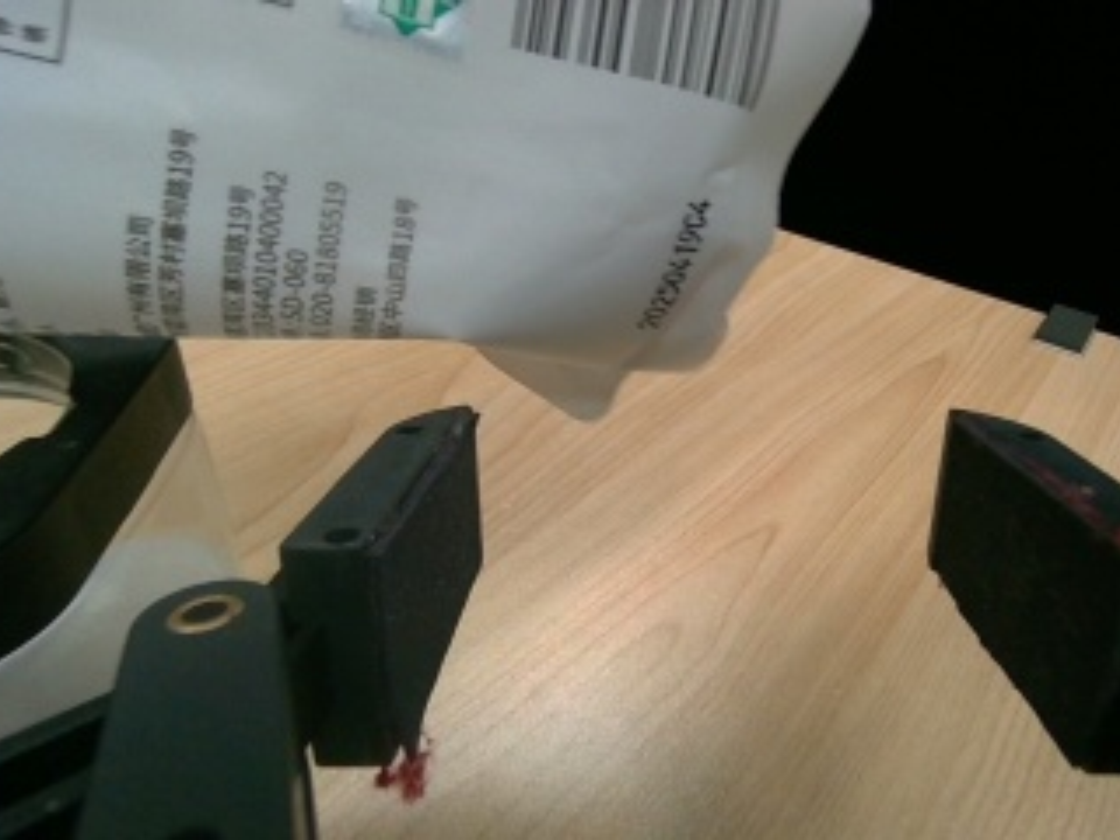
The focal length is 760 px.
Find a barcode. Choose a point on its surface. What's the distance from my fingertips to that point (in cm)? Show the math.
Where the fingertips would meet: pixel (698, 471), depth ≈ 11.4 cm
Barcode: pixel (691, 43), depth ≈ 8.4 cm
Forward = object depth - fingertip depth = 8.4 - 11.4 = -3.0 cm
Right of the fingertips ≈ -0.3 cm
Down from the fingertips ≈ -4.9 cm
Total distance = √(forward² + right² + down²) = √((-3.0)² + (-0.3)² + (-4.9)²) = 5.8 cm
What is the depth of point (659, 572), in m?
0.202
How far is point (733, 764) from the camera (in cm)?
15.8
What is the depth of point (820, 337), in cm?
32.4
